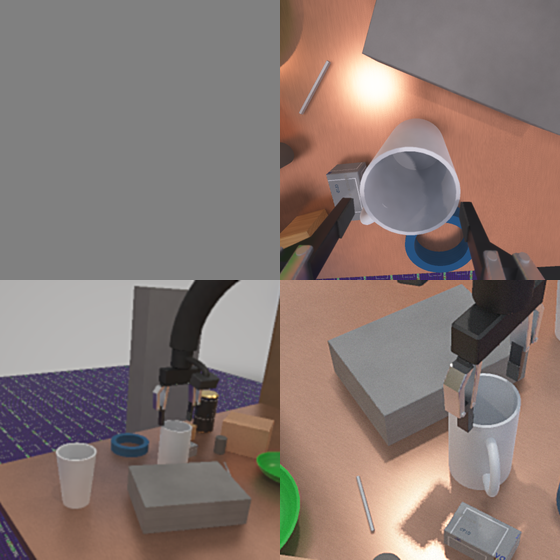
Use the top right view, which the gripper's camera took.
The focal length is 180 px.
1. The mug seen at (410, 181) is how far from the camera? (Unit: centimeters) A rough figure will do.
About 21 cm
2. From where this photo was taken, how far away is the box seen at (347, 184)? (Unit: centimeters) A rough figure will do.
About 22 cm
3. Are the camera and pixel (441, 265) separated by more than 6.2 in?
Yes
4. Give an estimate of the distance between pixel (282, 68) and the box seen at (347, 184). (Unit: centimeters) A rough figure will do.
About 15 cm
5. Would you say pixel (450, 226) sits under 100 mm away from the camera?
No
